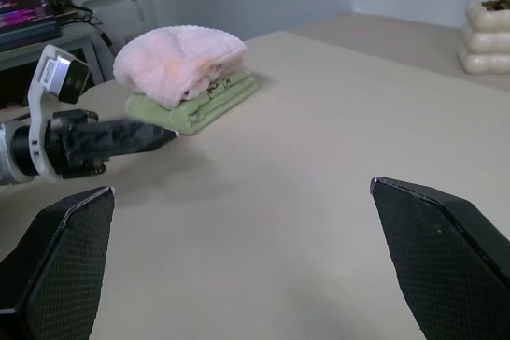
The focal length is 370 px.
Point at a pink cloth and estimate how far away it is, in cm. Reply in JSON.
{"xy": [170, 64], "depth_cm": 47.0}
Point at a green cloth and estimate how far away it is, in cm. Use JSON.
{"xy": [187, 119], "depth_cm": 46.6}
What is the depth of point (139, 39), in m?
0.501
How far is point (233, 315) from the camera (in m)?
0.243
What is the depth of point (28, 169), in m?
0.341
